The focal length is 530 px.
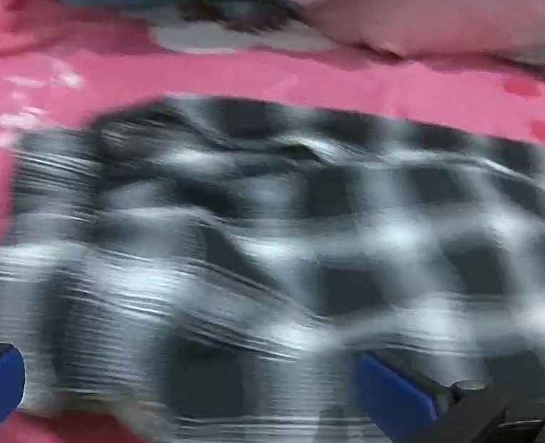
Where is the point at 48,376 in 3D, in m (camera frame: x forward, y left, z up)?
(0.151, 0.069, -0.049)

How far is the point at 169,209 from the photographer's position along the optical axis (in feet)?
0.711

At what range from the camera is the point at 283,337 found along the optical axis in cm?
18.8

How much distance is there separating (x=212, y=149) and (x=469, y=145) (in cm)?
17.1

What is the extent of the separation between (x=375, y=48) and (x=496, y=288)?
0.318 m

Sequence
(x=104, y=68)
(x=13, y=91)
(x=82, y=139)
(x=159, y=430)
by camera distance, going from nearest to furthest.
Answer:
(x=159, y=430)
(x=82, y=139)
(x=13, y=91)
(x=104, y=68)

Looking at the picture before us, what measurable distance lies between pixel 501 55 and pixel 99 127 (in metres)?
0.458

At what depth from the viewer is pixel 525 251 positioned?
0.834 ft

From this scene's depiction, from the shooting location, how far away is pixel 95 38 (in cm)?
45.0

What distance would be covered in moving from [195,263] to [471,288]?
0.419 ft

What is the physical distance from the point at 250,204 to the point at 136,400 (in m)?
0.114

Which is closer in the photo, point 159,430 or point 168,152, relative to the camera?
point 159,430

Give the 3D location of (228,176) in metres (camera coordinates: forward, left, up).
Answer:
(0.250, 0.021, 0.021)

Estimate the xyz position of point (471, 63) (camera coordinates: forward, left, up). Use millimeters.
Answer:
(506, -208, 160)

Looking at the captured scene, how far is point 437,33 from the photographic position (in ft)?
1.553

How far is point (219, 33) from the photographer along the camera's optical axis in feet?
1.617

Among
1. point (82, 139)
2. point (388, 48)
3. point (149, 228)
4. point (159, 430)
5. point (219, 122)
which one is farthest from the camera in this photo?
point (388, 48)

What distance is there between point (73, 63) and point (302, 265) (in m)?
0.295

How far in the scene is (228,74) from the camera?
420mm

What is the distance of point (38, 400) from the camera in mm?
153

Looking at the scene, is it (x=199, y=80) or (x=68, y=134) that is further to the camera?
(x=199, y=80)

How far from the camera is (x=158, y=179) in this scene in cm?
23.7

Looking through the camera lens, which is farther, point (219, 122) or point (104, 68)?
point (104, 68)
